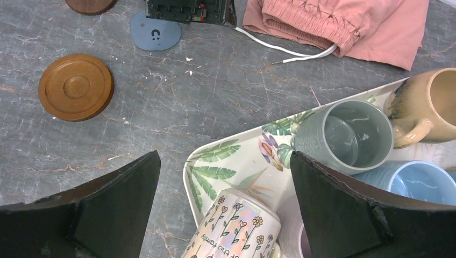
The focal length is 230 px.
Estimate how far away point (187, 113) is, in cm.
36.7
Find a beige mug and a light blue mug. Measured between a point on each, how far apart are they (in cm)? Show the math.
Beige mug: pixel (420, 105), depth ~ 30.0 cm
Light blue mug: pixel (417, 180), depth ~ 31.4 cm
Gap across the image ~ 10.2 cm
Depth gap = 31.4 - 30.0 = 1.4 cm
Straight-line distance = sqrt(gap across the image**2 + depth gap**2) = sqrt(10.2**2 + 1.4**2) = 10.3 cm
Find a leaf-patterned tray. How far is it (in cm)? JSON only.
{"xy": [241, 162], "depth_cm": 35.0}
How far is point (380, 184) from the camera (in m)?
0.275
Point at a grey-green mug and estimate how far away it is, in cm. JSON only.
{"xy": [344, 136], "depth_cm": 35.5}
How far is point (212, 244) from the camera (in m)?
0.241
